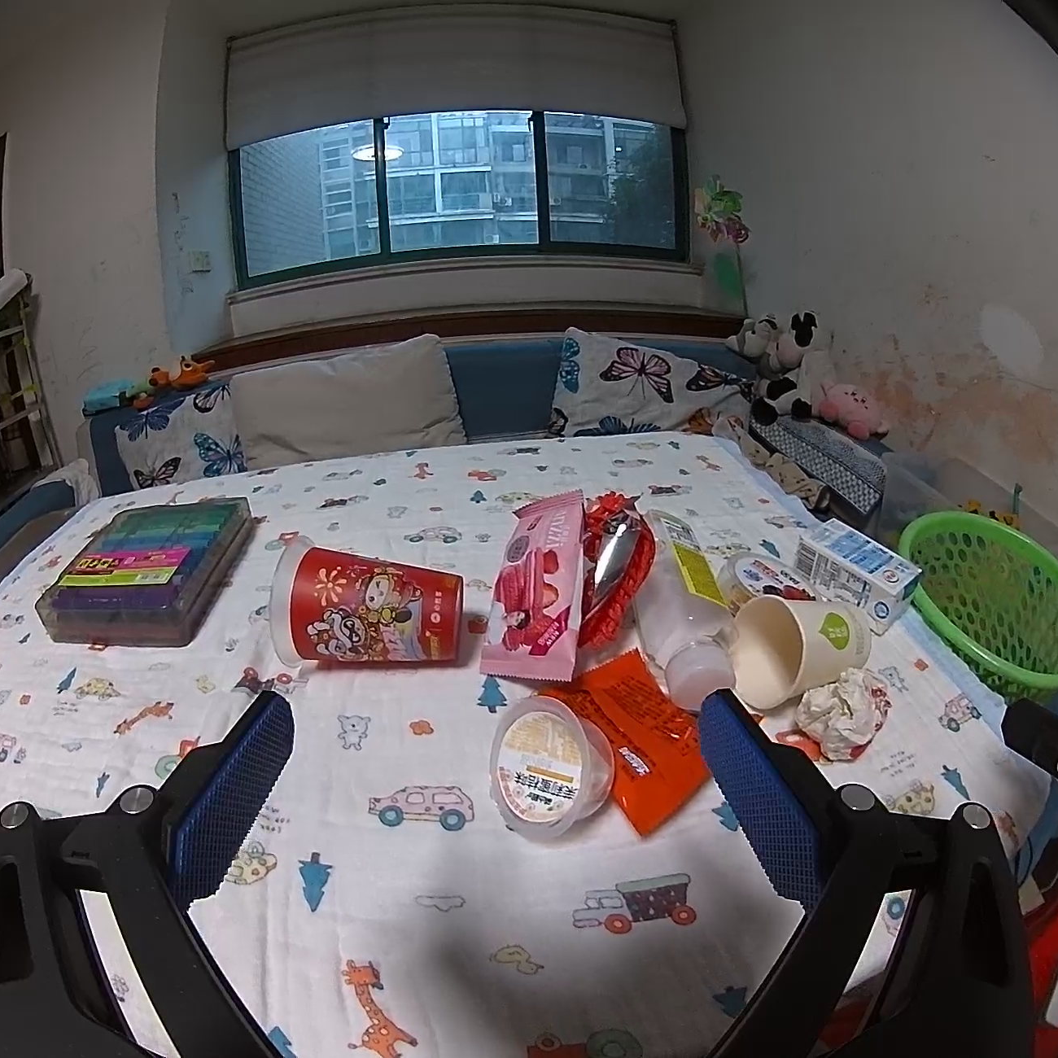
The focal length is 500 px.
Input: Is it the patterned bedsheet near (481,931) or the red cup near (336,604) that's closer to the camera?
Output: The patterned bedsheet is closer to the camera.
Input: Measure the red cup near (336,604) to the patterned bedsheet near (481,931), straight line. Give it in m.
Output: Approximately 0.202 m.
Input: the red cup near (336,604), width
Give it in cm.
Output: Looks like 6.7 cm.
